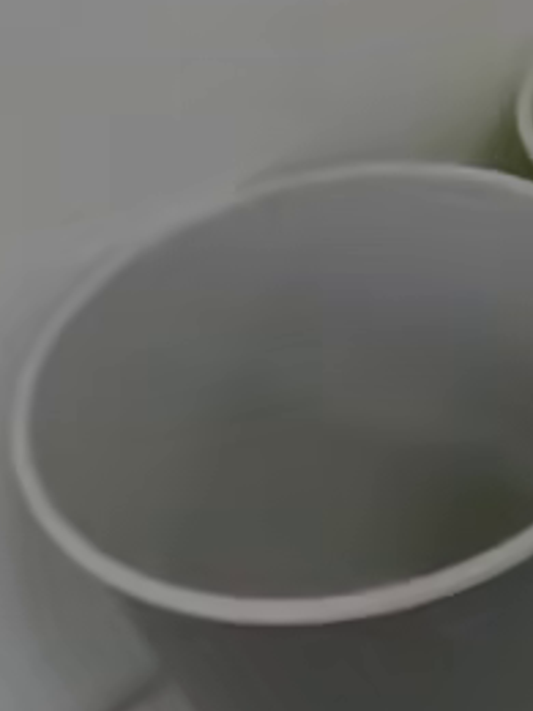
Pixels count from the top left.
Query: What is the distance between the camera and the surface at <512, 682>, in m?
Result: 0.322 m.
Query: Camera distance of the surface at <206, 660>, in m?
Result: 0.308 m.
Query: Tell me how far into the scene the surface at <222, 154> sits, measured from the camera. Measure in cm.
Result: 42.1 cm.
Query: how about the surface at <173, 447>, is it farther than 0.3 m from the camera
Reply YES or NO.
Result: YES.
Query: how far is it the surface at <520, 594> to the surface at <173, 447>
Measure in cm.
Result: 18.8 cm.
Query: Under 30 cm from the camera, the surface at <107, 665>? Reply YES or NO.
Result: NO.
